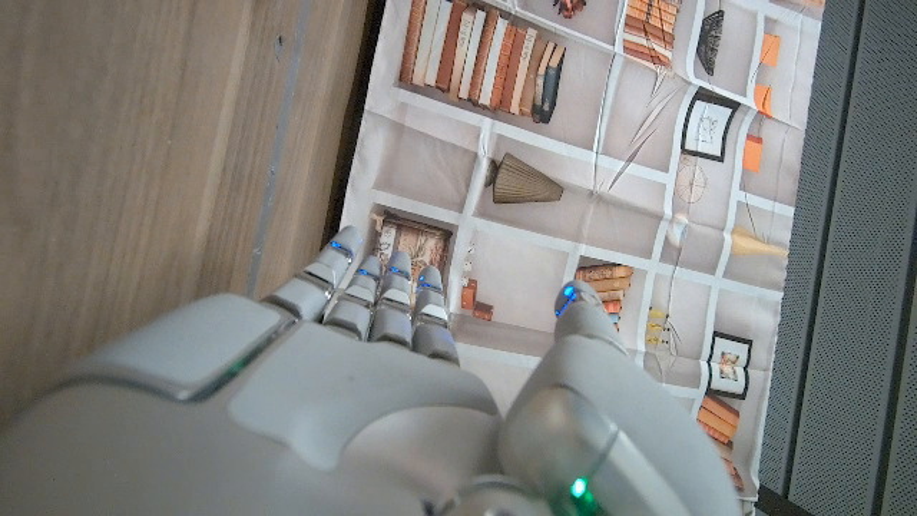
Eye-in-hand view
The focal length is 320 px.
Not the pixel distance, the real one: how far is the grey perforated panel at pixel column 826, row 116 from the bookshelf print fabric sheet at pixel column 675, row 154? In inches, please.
44.8 inches

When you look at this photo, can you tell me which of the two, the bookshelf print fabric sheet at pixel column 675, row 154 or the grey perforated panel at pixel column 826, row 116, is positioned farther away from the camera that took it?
the grey perforated panel

